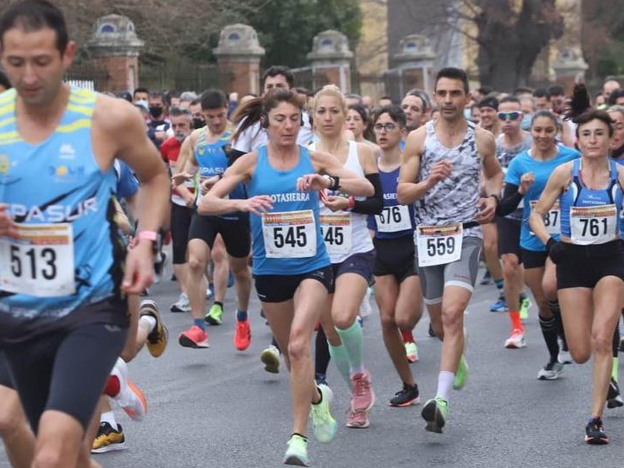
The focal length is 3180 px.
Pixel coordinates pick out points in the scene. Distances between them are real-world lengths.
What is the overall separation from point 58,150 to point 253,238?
6728mm

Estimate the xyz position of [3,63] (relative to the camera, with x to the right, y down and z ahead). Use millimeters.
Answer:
(-973, -539, 10040)

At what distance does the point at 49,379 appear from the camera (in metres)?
10.3

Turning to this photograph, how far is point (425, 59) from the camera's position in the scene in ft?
251

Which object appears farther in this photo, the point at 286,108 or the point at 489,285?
the point at 489,285

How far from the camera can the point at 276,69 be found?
2244cm

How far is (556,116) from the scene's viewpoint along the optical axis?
75.7 feet

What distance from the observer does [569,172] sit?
18496 millimetres

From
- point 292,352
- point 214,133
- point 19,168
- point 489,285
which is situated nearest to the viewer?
point 19,168

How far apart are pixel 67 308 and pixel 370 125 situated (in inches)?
563

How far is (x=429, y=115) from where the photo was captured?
34.3 m

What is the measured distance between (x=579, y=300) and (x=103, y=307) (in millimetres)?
7930

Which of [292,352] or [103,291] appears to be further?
[292,352]

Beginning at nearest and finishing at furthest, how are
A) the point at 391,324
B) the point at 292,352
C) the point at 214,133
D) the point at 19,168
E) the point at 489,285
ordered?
the point at 19,168 → the point at 292,352 → the point at 391,324 → the point at 214,133 → the point at 489,285

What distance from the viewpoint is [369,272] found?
57.2 feet

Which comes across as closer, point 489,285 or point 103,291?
point 103,291

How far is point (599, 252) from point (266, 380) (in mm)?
3971

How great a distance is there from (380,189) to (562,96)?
2708 centimetres

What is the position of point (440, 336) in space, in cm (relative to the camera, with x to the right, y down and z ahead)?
(81, 65, 2008)

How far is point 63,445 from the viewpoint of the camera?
376 inches

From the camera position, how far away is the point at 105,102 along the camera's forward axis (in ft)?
33.8

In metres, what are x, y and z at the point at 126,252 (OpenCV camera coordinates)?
(-0.61, 0.06, 10.53)

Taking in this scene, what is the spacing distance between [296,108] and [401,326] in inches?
113
